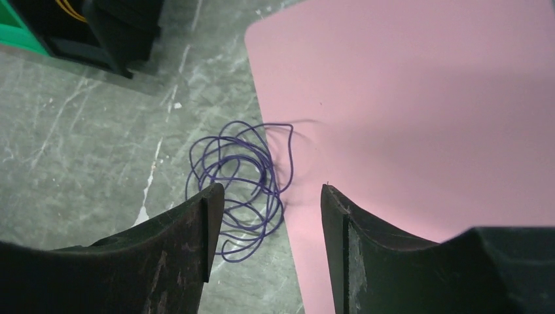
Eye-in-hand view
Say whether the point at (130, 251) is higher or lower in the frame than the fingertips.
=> Lower
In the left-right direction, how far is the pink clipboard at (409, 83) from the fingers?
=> Right 10.2 cm
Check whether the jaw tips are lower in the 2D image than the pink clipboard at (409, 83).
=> Yes
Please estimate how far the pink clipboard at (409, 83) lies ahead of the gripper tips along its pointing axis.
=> 9.9 cm
